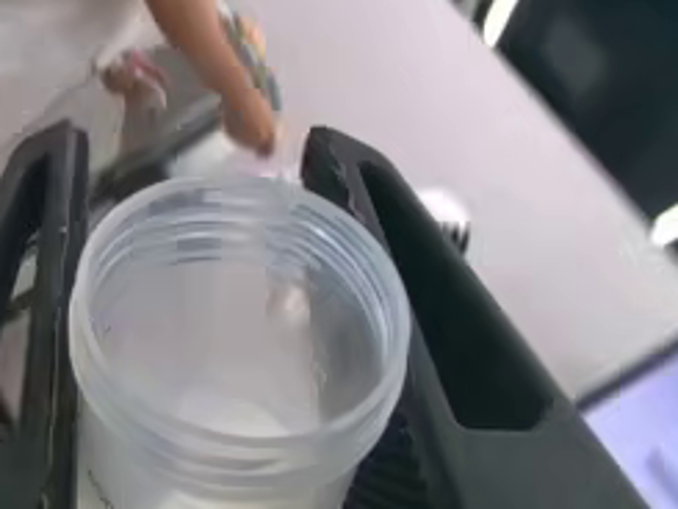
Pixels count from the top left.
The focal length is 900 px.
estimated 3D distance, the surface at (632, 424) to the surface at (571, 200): 0.81 meters
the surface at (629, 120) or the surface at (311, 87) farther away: the surface at (629, 120)
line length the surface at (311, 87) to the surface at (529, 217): 0.85 meters
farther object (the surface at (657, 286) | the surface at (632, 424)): the surface at (657, 286)
